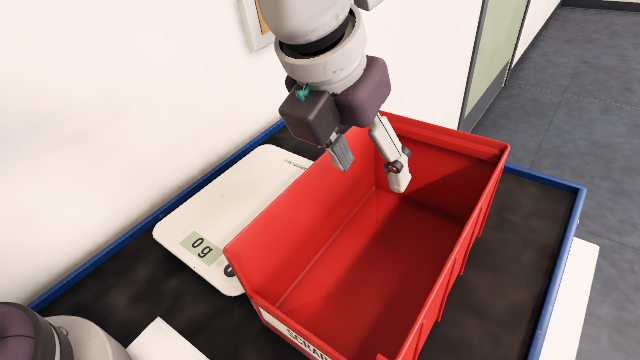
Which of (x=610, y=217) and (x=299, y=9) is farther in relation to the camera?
(x=610, y=217)

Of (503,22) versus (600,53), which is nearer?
(503,22)

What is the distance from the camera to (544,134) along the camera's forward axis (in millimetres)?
2005

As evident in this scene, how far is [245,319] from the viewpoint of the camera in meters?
0.35

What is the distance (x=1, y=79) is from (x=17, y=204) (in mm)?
127

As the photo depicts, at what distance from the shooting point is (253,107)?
22.35 inches

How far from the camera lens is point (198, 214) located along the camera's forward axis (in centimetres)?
44.4

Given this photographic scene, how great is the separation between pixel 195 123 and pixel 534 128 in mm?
2173

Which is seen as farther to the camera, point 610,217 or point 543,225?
point 610,217

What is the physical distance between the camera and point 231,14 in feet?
1.55

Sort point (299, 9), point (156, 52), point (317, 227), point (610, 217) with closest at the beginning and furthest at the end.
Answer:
point (299, 9) → point (317, 227) → point (156, 52) → point (610, 217)

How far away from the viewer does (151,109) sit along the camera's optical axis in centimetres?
42.9

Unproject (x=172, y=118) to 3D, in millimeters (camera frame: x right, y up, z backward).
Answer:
(-199, 83, -456)

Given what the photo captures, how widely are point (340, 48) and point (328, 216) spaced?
253 millimetres

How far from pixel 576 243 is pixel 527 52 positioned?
9.670 ft

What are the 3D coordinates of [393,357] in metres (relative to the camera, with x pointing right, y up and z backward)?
(0.066, -0.160, -0.304)

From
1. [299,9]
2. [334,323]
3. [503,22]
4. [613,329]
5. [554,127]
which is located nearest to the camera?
[299,9]

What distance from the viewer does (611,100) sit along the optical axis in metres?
2.18

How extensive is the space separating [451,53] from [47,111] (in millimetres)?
1287

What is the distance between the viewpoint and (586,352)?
44.98 inches

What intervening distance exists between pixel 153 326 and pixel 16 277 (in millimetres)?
168

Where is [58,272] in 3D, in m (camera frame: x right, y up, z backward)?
(-0.316, -0.112, -0.407)

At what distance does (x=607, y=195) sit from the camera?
1.62 m
